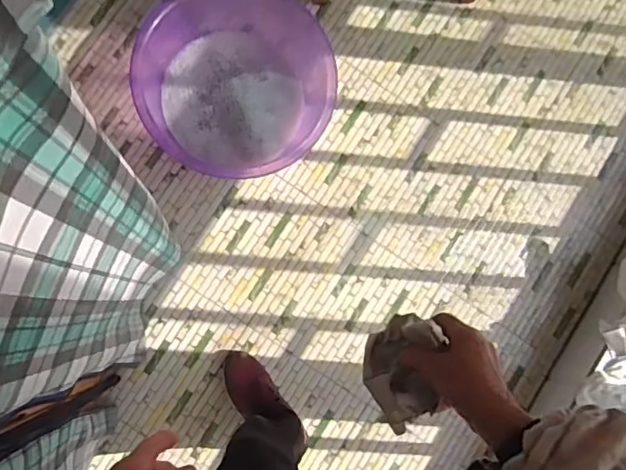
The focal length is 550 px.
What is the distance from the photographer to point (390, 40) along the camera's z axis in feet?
4.41

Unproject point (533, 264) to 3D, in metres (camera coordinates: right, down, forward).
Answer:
(0.490, 0.075, 1.301)

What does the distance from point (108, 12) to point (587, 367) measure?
1253 millimetres

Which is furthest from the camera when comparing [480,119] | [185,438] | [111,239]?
[480,119]

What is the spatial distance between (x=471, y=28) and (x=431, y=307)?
26.14 inches

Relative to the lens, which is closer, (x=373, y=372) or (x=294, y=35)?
(x=373, y=372)

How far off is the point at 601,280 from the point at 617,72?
0.51 metres

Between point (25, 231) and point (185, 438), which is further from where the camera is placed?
point (185, 438)

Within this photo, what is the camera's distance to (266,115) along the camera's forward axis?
1.21 m

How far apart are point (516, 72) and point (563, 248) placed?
425 millimetres

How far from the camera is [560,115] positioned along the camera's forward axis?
1383mm

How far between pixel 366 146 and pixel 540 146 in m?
0.41

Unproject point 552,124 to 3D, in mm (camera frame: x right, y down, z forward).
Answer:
(546, -246, 1372)

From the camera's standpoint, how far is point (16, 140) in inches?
14.00

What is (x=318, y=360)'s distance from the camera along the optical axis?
1157 millimetres

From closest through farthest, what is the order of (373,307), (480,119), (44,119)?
(44,119)
(373,307)
(480,119)

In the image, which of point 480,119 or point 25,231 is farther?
point 480,119

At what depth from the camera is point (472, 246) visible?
1.28m

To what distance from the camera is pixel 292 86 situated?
1225 mm

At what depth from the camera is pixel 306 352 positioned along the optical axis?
1.16 metres

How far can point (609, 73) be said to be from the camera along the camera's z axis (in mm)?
1433

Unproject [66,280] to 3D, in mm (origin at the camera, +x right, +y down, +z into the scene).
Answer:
(-251, 47, 534)

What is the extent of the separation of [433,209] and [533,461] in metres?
0.93
